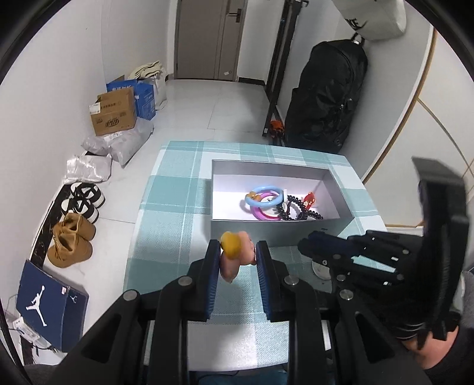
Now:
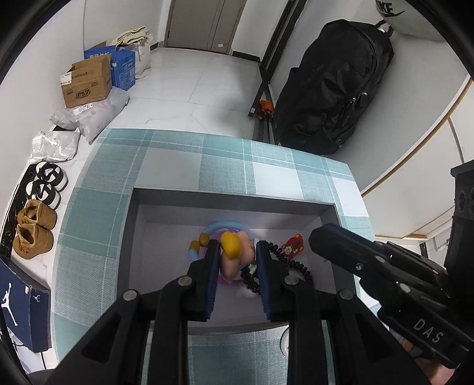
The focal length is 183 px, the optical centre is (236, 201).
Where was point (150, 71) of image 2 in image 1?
[167, 102]
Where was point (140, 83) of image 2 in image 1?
[160, 114]
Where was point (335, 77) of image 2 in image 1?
[325, 91]
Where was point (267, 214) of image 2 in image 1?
[288, 178]
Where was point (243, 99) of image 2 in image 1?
[255, 121]
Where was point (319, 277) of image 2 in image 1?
[330, 218]
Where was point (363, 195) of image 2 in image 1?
[365, 182]
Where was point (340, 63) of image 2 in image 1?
[327, 79]
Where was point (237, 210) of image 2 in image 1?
[271, 176]
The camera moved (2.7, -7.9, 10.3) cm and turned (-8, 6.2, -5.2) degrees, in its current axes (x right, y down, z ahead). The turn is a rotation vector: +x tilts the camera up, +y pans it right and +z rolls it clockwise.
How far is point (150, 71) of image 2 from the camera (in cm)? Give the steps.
Match in image 1: (167, 102)
Lens distortion: too large to triangulate
Depth by eye ≈ 110.0 cm
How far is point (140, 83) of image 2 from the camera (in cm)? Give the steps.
Match in image 1: (160, 114)
Lens distortion: too large to triangulate
Depth by eye ≈ 98.5 cm
